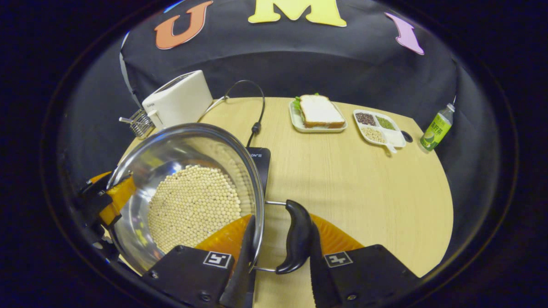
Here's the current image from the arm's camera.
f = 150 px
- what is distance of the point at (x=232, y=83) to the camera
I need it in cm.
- Around 54.3 cm
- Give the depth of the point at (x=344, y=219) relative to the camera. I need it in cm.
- Around 21.4 cm
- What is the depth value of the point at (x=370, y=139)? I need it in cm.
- Around 31.9 cm
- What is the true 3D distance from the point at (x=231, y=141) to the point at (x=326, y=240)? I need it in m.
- Around 0.149 m
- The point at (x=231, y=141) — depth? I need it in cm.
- Around 16.8 cm
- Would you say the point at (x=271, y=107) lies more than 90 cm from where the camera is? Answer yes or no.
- No
